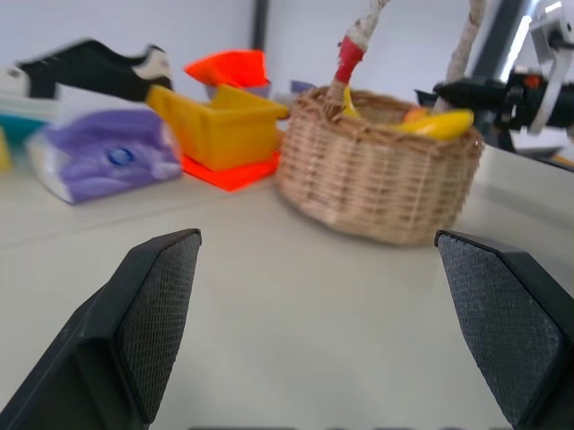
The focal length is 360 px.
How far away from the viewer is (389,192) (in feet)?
1.021

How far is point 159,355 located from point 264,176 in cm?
38.9

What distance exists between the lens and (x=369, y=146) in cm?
30.0

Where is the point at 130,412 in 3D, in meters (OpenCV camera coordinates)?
(-0.029, 0.037, 0.066)

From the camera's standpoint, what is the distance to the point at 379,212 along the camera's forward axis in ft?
1.053

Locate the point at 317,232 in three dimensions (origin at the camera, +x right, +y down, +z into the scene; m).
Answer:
(0.029, 0.014, 0.343)

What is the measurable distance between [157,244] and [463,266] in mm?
75

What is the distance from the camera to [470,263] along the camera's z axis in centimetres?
8.6

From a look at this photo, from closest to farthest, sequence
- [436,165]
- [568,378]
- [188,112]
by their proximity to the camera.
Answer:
[568,378]
[436,165]
[188,112]

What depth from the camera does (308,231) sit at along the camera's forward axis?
0.342 m

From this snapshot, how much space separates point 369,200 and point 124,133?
0.252m

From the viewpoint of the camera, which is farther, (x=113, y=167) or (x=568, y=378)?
(x=113, y=167)

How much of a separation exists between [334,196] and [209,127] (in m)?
0.174

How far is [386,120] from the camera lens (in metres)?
0.432

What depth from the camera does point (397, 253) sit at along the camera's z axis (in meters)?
0.325

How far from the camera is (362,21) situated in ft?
0.907

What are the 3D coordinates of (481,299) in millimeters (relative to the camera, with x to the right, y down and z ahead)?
(45, 19, 81)

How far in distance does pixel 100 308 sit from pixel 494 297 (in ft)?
0.258

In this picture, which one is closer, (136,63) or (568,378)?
(568,378)

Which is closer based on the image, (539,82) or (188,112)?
(539,82)

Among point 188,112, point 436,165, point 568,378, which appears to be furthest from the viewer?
point 188,112

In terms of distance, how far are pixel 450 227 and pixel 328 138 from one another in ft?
0.499

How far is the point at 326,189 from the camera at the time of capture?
33.3cm
